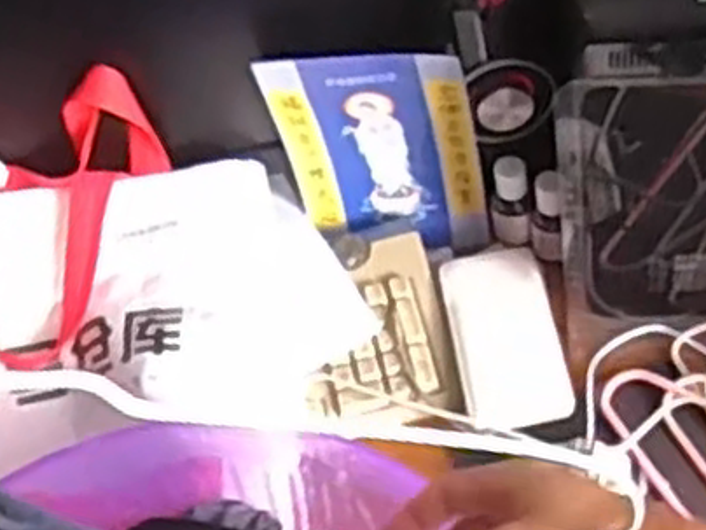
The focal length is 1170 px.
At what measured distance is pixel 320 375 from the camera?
846 millimetres

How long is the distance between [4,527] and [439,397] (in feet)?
1.492

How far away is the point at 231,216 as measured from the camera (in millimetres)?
873

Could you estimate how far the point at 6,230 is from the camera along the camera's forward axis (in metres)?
0.856

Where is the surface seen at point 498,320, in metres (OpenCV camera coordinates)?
(0.106, 0.040, 0.838)

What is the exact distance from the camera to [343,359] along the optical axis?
0.850 meters

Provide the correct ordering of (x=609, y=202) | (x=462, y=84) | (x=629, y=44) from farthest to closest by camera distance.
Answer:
(x=609, y=202)
(x=462, y=84)
(x=629, y=44)

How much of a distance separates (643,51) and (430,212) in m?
0.280

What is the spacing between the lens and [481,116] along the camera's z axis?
0.827 meters

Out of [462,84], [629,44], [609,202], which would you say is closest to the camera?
[629,44]

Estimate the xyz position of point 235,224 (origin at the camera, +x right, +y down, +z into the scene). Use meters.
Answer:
(-0.085, -0.029, 0.873)

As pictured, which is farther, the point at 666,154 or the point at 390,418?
the point at 666,154

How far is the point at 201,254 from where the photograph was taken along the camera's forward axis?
86.7 cm

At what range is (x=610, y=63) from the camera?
0.658 meters

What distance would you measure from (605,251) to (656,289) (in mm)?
88

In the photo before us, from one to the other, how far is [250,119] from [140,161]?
84 millimetres

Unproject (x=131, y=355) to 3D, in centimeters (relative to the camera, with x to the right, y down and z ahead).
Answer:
(-14.7, 6.2, 81.2)

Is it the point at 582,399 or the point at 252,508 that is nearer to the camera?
the point at 252,508

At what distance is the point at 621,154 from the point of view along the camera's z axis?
0.967 m

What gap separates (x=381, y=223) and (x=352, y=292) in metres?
0.073

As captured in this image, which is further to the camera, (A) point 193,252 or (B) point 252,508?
(A) point 193,252

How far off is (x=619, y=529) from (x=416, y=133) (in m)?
0.465

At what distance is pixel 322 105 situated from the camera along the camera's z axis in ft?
2.735
